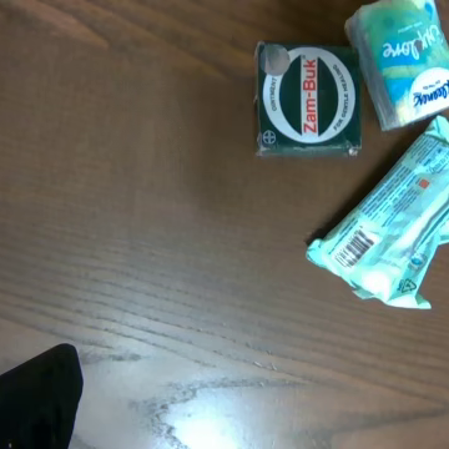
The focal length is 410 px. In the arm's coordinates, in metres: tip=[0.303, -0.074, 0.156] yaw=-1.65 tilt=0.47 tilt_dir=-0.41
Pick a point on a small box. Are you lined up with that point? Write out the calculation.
Small box: pixel (309, 74)
Going straight down, the gripper lands at: (231, 275)
Offset right in the image ≈ 0.044 m
Offset up in the image ≈ 0.121 m
Image right, in the arm's axes = (cos(yaw), sin(yaw)) = (cos(-1.65), sin(-1.65)) = (-0.079, -0.997)
Image up, in the arm's axes = (-sin(yaw), cos(yaw)) = (0.997, -0.079)
Move = offset right * image right + offset up * image up = 0.044 * (-0.079, -0.997) + 0.121 * (0.997, -0.079) = (0.117, -0.053) m
Target = tip + move = (0.303, -0.074) + (0.117, -0.053) = (0.420, -0.127) m
Distance to move = sqrt(0.117^2 + (-0.053)^2) = 0.128 m
Lined up (within 0.02 m)? 0.128 >= 0.02, so no
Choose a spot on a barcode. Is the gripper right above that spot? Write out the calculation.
Barcode: pixel (359, 245)
Going straight down, the gripper lands at: (231, 275)
Offset right in the image ≈ 0.075 m
Offset up in the image ≈ 0.020 m
Image right, in the arm's axes = (cos(yaw), sin(yaw)) = (cos(-1.65), sin(-1.65)) = (-0.079, -0.997)
Image up, in the arm's axes = (-sin(yaw), cos(yaw)) = (0.997, -0.079)
Move = offset right * image right + offset up * image up = 0.075 * (-0.079, -0.997) + 0.020 * (0.997, -0.079) = (0.014, -0.076) m
Target = tip + move = (0.303, -0.074) + (0.014, -0.076) = (0.317, -0.150) m
Distance to move = sqrt(0.014^2 + (-0.076)^2) = 0.077 m
Lined up (within 0.02 m)? 0.077 >= 0.02, so no
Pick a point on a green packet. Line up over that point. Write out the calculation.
Green packet: pixel (439, 200)
Going straight down, the gripper lands at: (231, 275)
Offset right in the image ≈ 0.121 m
Offset up in the image ≈ 0.048 m
Image right, in the arm's axes = (cos(yaw), sin(yaw)) = (cos(-1.65), sin(-1.65)) = (-0.079, -0.997)
Image up, in the arm's axes = (-sin(yaw), cos(yaw)) = (0.997, -0.079)
Move = offset right * image right + offset up * image up = 0.121 * (-0.079, -0.997) + 0.048 * (0.997, -0.079) = (0.038, -0.124) m
Target = tip + move = (0.303, -0.074) + (0.038, -0.124) = (0.341, -0.198) m
Distance to move = sqrt(0.038^2 + (-0.124)^2) = 0.130 m
Lined up to begin with (within 0.02 m)? 0.130 >= 0.02, so no
